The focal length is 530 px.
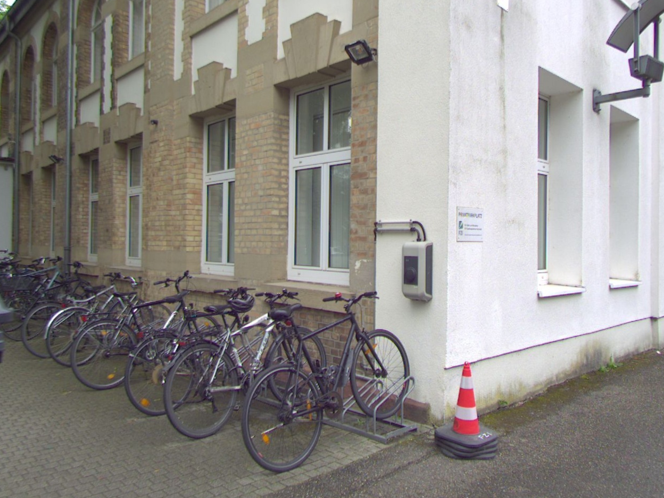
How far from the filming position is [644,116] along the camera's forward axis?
302 inches

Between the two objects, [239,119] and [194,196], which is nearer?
[239,119]

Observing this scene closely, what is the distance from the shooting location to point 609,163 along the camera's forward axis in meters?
7.84

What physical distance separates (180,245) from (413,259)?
15.1 ft

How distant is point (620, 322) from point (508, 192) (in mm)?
3259

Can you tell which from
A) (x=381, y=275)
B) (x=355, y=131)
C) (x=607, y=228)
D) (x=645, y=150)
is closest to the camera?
(x=381, y=275)

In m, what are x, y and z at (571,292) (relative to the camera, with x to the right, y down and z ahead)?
(2.65, 0.46, 5.95)

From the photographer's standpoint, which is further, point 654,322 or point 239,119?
point 654,322

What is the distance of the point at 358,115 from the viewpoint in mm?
5259

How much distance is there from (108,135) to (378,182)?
23.4 feet

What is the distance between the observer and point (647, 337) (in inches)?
308

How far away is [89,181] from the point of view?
1157 cm

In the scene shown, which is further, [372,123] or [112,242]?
[112,242]

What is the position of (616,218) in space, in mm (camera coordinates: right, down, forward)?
(3683, -386, 6937)

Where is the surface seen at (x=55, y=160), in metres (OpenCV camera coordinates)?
(-6.36, -1.94, 11.92)

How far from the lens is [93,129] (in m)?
10.6

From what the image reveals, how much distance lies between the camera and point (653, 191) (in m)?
7.98

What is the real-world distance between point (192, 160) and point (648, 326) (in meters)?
7.11

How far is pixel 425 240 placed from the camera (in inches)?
174

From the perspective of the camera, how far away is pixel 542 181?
665 centimetres

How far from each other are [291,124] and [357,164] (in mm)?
1534

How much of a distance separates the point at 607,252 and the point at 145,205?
7.00 m

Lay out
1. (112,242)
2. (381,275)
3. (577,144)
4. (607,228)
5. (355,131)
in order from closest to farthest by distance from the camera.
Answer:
(381,275) → (355,131) → (577,144) → (607,228) → (112,242)
